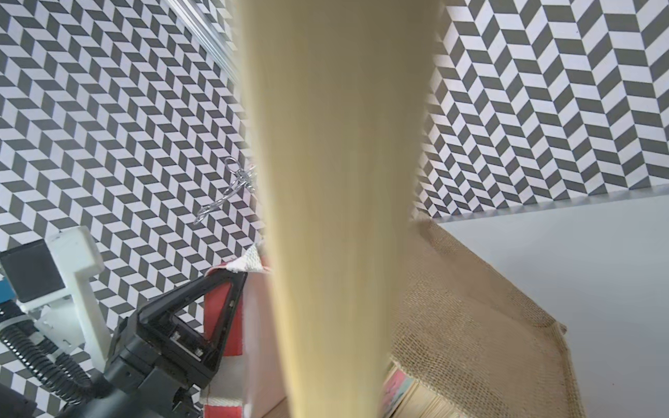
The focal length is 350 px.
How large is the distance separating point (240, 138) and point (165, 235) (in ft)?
0.88

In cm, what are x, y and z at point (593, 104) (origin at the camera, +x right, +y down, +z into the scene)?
(30.8, -11.4, 46.9)

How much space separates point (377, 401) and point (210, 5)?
0.74 meters

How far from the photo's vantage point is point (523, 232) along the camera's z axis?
22.58 inches

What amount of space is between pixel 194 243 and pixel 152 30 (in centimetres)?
40.2

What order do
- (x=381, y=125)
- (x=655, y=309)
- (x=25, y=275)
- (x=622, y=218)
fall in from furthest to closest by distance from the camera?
1. (x=622, y=218)
2. (x=655, y=309)
3. (x=25, y=275)
4. (x=381, y=125)

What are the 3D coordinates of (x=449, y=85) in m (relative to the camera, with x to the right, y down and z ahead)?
(0.162, -0.163, 0.540)

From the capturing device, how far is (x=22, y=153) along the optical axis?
523 mm

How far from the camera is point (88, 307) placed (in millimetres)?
211

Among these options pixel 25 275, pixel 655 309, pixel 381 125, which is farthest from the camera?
pixel 655 309

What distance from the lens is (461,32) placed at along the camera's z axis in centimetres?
48.6

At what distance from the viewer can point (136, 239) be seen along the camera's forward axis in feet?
2.13

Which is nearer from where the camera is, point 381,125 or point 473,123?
point 381,125

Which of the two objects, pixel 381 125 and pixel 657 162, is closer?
pixel 381 125

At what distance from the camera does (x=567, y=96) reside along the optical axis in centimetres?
47.6

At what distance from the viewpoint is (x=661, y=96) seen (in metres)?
0.43

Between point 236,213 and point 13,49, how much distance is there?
464 millimetres

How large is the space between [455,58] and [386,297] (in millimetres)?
515

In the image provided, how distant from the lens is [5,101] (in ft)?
1.68

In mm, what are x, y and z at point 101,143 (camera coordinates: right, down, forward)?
(-428, -111, 606)

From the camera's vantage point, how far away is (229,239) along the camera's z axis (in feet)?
2.58

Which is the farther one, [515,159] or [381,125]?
[515,159]

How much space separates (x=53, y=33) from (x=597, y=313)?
87.5 centimetres
